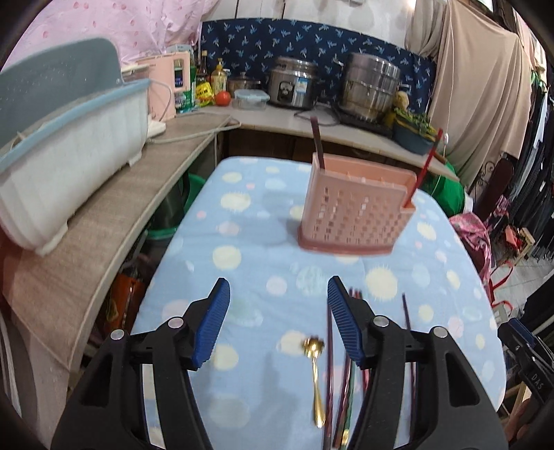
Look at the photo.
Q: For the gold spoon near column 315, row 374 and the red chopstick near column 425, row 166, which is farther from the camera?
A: red chopstick
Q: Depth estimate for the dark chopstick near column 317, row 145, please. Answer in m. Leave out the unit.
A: 0.230
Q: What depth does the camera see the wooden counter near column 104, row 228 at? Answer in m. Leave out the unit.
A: 0.242
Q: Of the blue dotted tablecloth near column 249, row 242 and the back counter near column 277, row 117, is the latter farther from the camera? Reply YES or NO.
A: YES
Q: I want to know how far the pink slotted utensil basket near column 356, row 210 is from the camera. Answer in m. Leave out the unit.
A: 0.292
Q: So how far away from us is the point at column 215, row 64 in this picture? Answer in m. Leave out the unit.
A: 0.945
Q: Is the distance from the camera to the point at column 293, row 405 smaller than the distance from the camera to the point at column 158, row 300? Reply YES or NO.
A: YES
